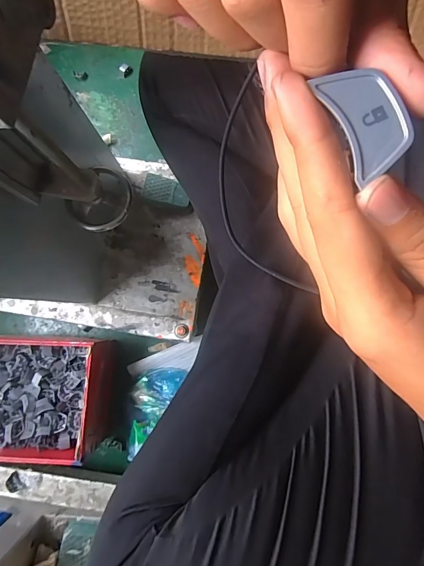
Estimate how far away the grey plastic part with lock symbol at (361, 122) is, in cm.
11.3
